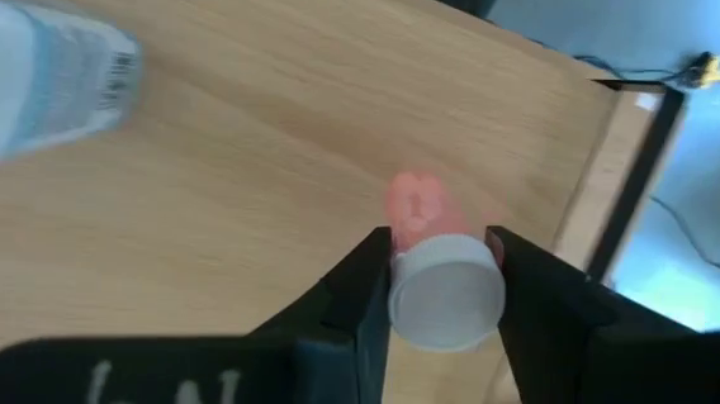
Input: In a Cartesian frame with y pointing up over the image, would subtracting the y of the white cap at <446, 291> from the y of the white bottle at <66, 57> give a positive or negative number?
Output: Positive
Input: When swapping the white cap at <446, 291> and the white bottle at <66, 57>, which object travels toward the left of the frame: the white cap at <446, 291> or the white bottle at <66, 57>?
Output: The white cap
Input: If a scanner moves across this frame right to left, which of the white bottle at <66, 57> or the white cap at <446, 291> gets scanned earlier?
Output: The white cap
